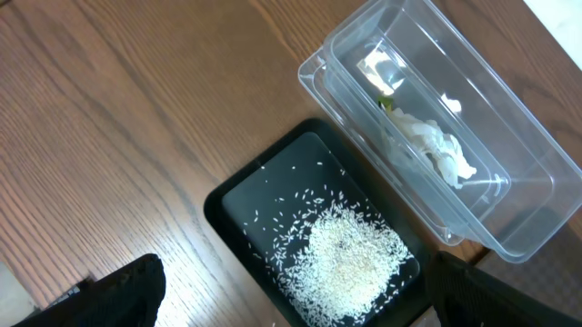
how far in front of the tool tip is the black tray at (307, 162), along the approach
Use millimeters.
Approximately 290 millimetres.
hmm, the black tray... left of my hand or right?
Right.
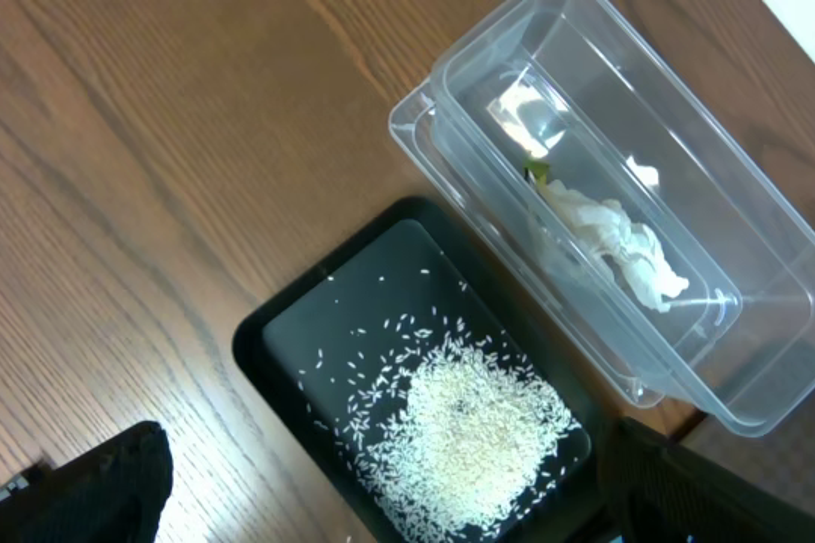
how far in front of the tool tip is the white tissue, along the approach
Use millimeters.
Approximately 263 millimetres.
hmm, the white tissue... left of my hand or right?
Right.
